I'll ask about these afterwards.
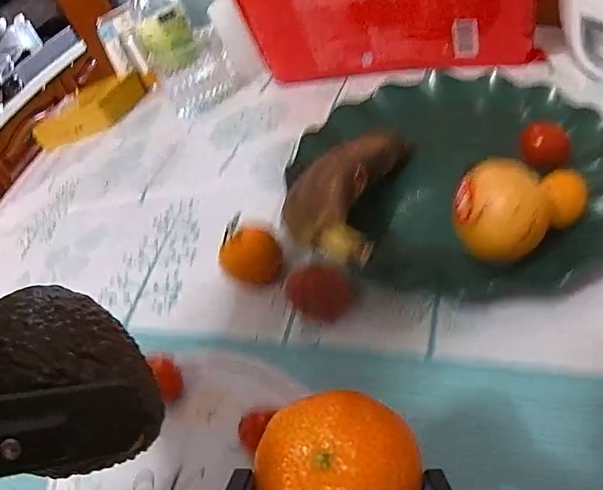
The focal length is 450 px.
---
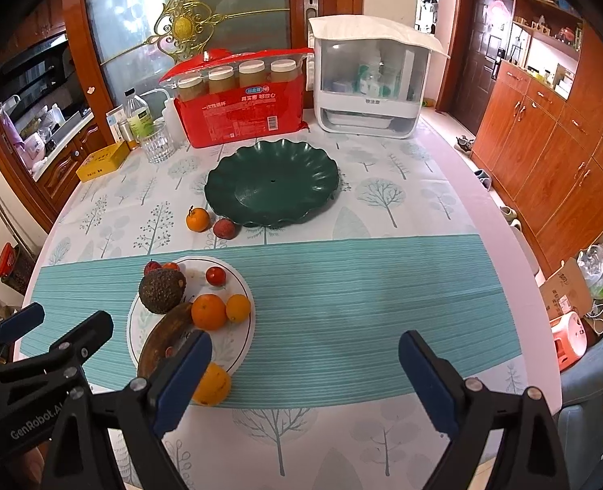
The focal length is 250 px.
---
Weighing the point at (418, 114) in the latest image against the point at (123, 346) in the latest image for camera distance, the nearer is the point at (123, 346) in the latest image.
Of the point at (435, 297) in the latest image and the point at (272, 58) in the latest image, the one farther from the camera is the point at (272, 58) in the latest image.
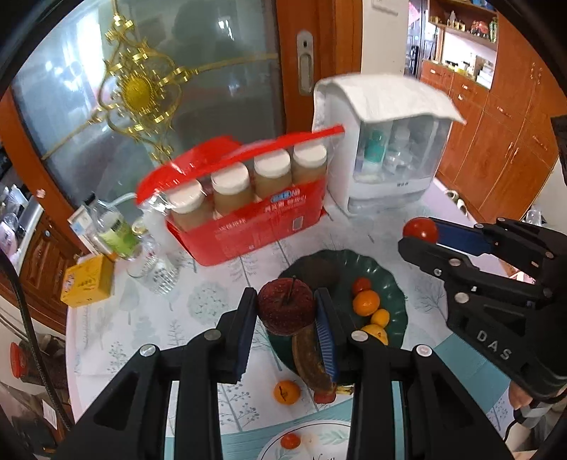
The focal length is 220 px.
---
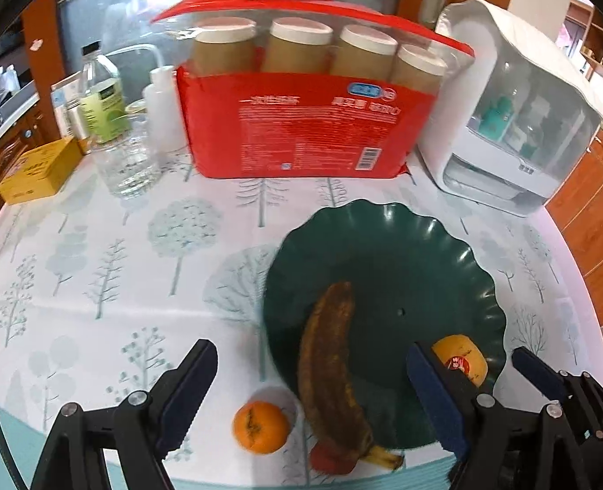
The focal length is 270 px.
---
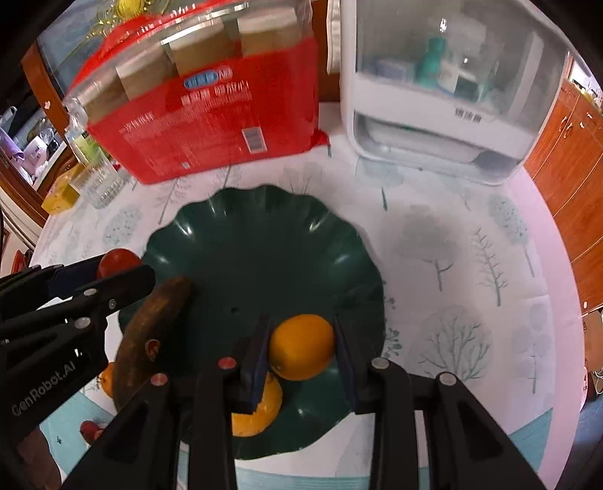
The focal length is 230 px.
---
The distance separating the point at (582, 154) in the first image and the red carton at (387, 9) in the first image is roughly 9.0in.
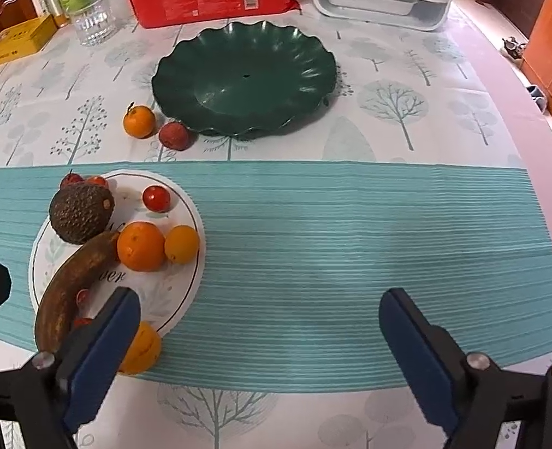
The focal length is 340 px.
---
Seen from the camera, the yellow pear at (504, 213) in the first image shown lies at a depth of 7.8in.
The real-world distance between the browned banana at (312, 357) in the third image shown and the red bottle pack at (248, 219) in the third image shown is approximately 9.2in.
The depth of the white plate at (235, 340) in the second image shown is 11.2in.
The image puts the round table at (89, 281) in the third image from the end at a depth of 8.7in.
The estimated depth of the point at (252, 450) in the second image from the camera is 8.0in.
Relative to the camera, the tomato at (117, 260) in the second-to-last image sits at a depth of 4.2in.
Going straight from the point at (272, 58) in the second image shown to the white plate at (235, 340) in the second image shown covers 21.4in.
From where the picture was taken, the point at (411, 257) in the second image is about 13.7in away.
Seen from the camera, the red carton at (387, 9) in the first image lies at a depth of 15.1in.
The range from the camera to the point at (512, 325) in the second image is 10.5in.
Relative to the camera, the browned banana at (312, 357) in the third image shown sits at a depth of 10.8in.
